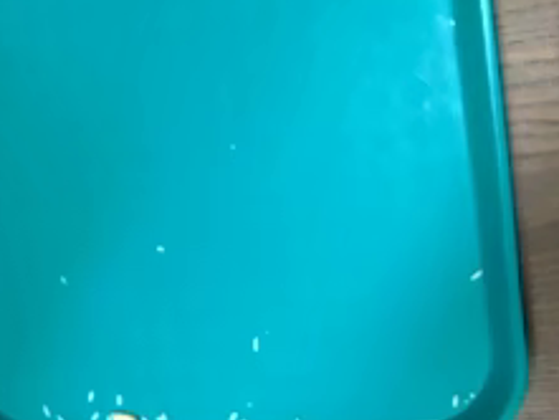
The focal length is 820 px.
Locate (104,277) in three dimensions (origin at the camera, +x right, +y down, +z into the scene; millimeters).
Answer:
(-87, 33, 411)

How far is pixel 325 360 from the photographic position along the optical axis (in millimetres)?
382

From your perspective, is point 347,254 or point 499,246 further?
point 347,254

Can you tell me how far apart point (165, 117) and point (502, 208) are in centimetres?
16.1

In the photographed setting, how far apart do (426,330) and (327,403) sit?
5.9 centimetres

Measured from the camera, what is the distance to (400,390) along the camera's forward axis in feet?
1.221

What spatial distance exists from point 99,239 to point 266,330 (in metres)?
0.096

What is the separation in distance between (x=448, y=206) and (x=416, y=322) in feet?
0.178

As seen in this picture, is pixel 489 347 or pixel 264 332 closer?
pixel 489 347

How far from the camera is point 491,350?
0.356m

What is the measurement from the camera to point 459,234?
0.355 m

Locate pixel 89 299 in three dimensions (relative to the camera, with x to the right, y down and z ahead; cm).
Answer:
(-9.5, 4.5, 41.6)

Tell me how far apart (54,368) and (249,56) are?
0.628 feet

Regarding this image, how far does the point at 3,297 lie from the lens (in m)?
0.432

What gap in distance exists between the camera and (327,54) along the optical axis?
0.362 metres

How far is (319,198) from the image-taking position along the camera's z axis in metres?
0.371

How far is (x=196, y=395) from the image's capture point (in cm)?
40.5

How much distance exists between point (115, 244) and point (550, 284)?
20.5cm

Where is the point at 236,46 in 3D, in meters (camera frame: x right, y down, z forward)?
(-0.020, -0.075, 0.374)

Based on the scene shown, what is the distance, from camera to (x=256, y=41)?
0.371m
